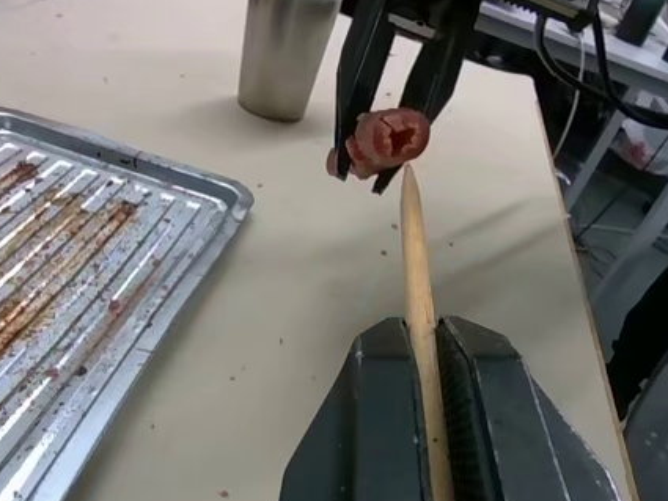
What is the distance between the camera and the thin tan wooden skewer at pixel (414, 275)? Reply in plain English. That's 11.8 centimetres.
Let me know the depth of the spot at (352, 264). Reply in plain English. Its depth is about 30.6 centimetres.
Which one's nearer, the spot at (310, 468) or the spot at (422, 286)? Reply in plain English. That's the spot at (310, 468).
